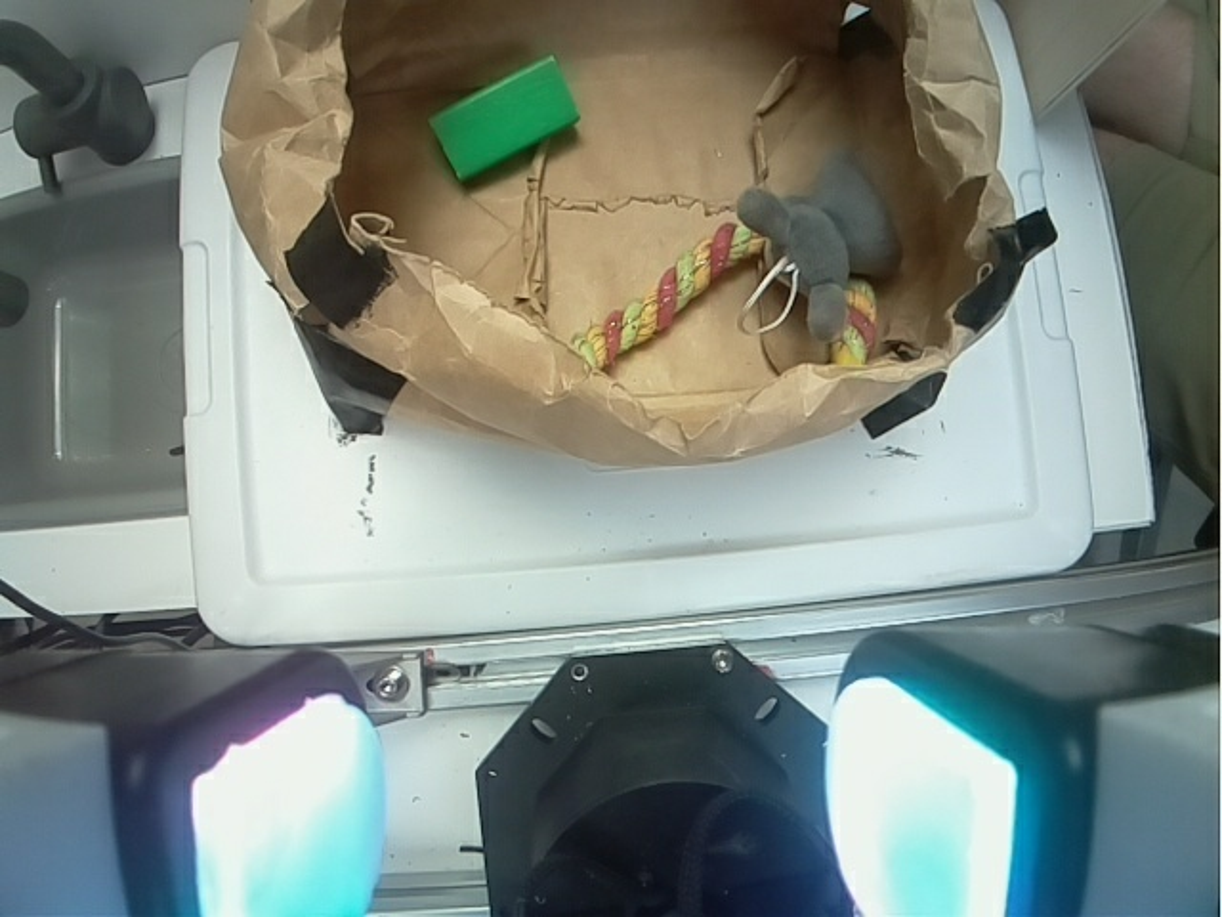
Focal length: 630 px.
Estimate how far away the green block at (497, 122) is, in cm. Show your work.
Physical size ≈ 5.9 cm
Edges: (445, 150), (567, 86)
Size in the image = √((567 − 445)² + (150 − 86)²) = 138 px
Distance from the camera = focal length × physical size / size in the image = 630 × 5.9 / 138 = 26.9 cm
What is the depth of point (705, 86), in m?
0.28
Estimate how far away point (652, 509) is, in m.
0.28
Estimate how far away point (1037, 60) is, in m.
0.27
